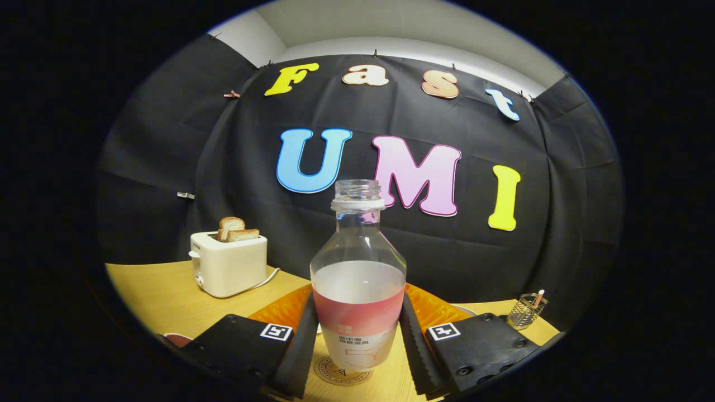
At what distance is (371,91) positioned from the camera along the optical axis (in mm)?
681

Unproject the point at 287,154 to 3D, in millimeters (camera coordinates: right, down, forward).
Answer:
(-324, -266, 722)

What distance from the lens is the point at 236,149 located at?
0.80 metres

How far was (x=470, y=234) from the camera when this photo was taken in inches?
22.22

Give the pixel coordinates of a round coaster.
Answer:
(341,373)

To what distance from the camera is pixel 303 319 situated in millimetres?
85

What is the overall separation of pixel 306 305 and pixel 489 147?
80.8 centimetres

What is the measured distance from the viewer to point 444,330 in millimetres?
62

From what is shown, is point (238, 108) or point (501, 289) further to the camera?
point (238, 108)

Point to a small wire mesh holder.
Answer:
(527,310)

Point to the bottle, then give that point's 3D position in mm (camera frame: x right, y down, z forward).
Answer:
[358, 279], at (-2, 44, 93)

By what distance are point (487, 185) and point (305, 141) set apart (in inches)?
29.96

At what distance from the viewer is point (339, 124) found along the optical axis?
68.8 centimetres

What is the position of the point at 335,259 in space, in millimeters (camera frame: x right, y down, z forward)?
(-15, 33, 99)

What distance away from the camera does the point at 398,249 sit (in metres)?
0.61

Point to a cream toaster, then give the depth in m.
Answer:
(229, 262), 0.330 m

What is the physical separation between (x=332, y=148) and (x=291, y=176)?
213mm

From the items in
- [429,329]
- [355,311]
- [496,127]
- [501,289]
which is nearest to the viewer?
[429,329]

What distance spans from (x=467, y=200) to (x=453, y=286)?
0.37 meters

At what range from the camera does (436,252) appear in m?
0.58

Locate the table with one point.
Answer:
(162,296)

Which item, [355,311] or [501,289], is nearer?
[355,311]
